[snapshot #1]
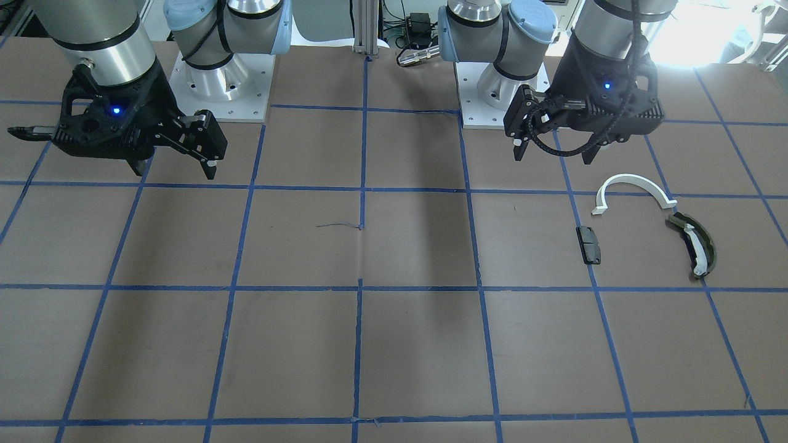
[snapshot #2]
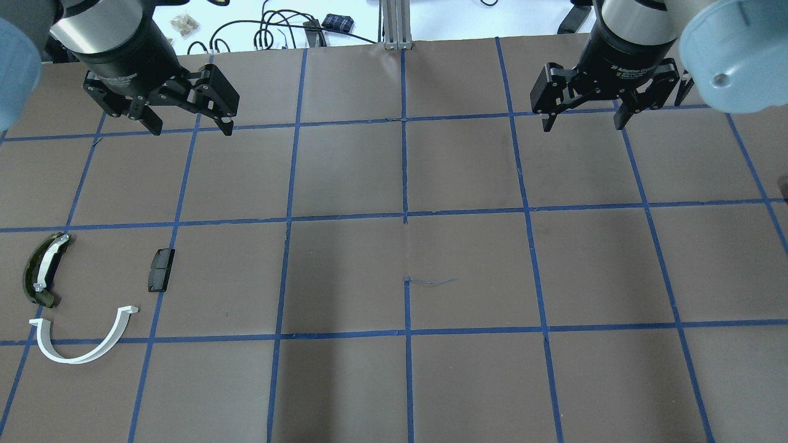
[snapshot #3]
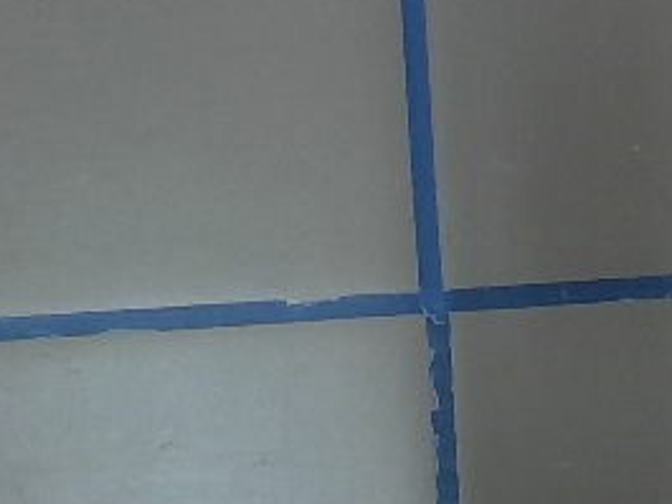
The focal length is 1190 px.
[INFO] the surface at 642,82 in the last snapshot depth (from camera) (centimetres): 50.1
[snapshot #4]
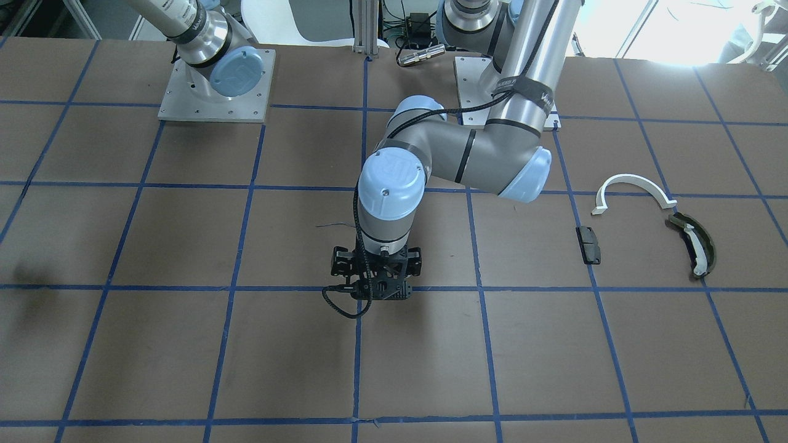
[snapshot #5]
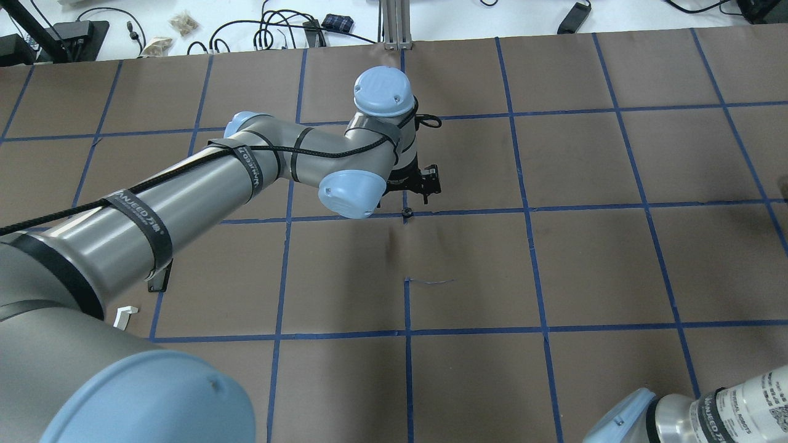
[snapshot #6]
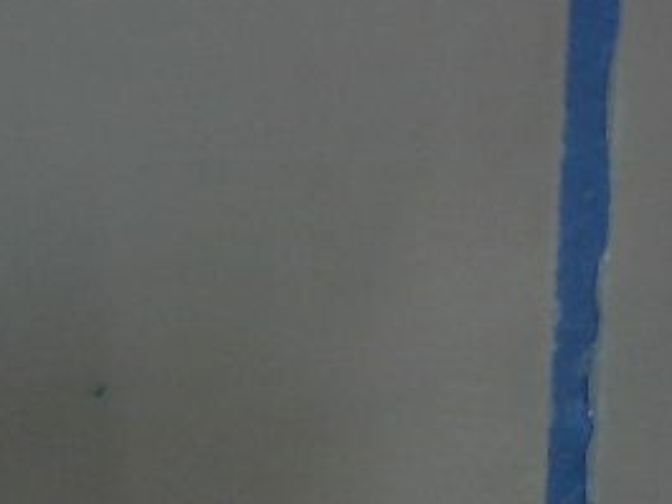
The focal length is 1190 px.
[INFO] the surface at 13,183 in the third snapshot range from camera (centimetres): 52.0
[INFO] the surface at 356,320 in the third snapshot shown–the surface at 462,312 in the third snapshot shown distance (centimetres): 4.6
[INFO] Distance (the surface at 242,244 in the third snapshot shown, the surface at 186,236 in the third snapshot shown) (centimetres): 2.4
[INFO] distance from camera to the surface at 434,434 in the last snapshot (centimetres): 23.2
